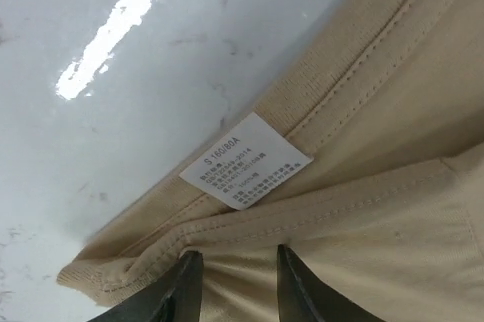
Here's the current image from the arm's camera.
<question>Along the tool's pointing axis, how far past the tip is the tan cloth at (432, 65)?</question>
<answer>approximately 0.027 meters</answer>
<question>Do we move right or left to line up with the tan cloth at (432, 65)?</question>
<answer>right</answer>
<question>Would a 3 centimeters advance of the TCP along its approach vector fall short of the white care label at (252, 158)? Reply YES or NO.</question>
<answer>NO</answer>
